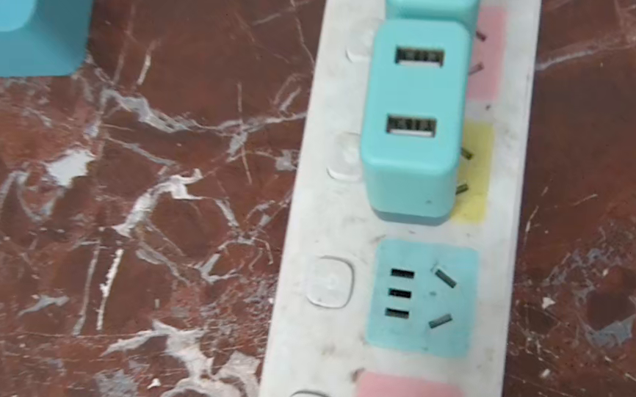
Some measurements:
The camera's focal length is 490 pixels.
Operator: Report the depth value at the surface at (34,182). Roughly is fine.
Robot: 9 inches
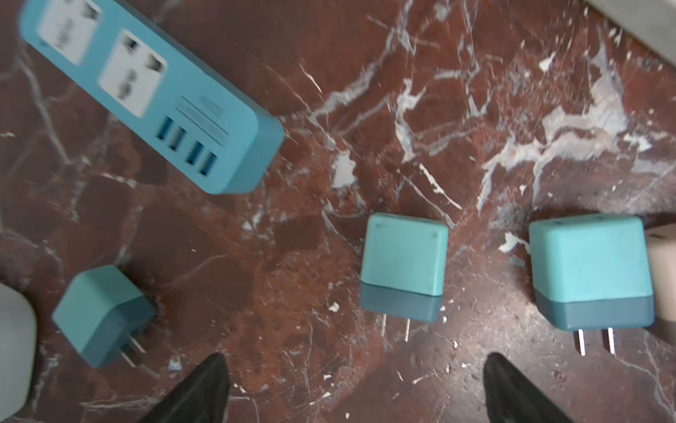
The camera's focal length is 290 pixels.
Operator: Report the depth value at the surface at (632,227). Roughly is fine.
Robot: 5 inches
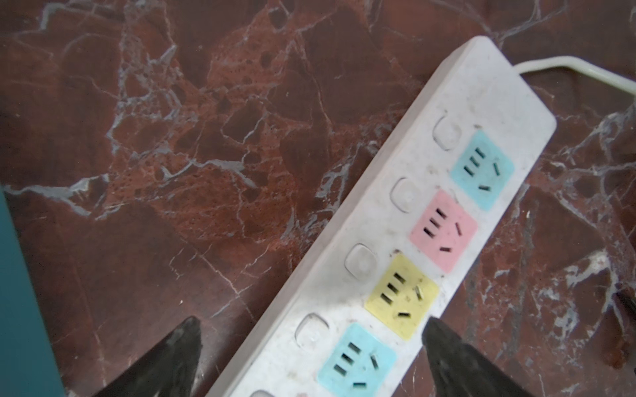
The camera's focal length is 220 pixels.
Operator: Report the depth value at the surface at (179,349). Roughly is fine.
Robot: 3 inches
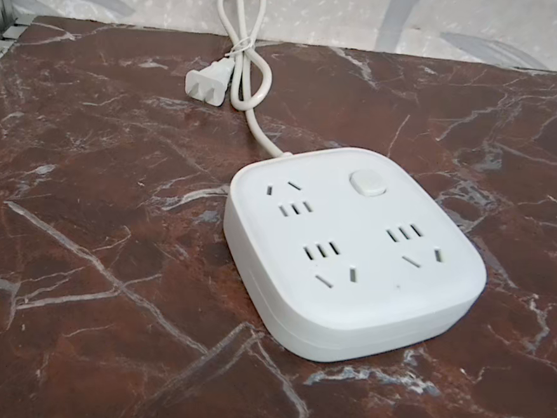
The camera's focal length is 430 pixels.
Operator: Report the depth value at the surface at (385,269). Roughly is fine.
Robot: 8 inches
